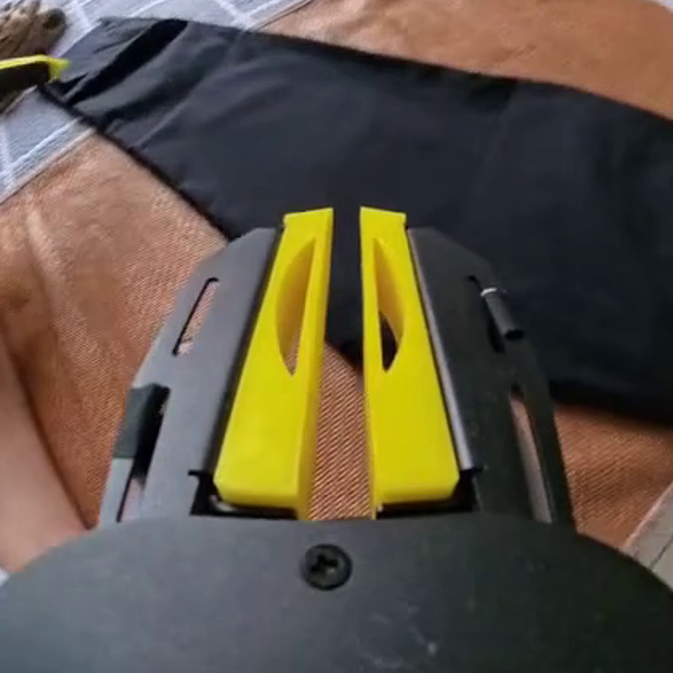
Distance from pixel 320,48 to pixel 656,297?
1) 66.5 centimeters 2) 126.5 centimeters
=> 1)
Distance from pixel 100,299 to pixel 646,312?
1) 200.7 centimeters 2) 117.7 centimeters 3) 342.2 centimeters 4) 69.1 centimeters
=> 4)
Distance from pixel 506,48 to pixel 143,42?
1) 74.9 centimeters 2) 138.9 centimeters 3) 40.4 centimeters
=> 1)
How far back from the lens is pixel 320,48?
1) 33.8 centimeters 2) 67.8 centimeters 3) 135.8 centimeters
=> 2)
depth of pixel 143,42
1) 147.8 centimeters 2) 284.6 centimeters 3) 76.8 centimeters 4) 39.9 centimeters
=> 3)
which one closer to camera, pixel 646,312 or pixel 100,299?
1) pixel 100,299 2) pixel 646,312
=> 2)
